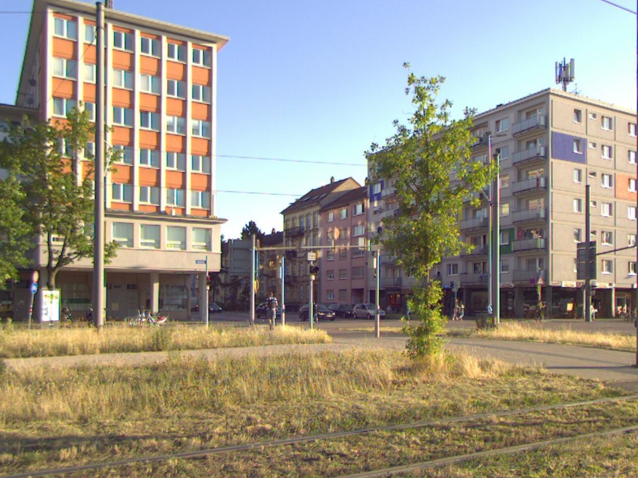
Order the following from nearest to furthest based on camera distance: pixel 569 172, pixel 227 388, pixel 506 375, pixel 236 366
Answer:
pixel 227 388
pixel 506 375
pixel 236 366
pixel 569 172

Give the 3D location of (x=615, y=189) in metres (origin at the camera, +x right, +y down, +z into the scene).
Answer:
(30.64, -4.88, 62.19)

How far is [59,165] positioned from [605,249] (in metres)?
51.0

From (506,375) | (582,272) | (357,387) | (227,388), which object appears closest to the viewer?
(227,388)

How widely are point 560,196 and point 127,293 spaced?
41070 millimetres

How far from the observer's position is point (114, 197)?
4590 centimetres

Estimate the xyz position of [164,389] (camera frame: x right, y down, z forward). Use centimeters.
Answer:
(-228, 213, 865)

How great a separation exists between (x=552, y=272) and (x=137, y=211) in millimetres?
37826

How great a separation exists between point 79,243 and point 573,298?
1809 inches

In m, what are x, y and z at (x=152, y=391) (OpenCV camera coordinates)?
(-2.40, 2.11, 8.46)

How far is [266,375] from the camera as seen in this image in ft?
37.1

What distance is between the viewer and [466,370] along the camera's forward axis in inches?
440

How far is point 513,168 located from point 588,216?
8687 mm

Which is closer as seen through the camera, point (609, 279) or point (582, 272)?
point (582, 272)

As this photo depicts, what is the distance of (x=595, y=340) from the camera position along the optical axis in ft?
58.8

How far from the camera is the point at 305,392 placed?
9.14 meters

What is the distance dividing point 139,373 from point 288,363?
2.95 m

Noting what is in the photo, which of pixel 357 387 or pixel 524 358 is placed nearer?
pixel 357 387

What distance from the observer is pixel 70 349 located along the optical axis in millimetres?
15655

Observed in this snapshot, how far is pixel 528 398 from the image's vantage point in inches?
354

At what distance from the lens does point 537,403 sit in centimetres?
847

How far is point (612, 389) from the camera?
981 cm

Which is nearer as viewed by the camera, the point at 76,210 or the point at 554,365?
the point at 554,365
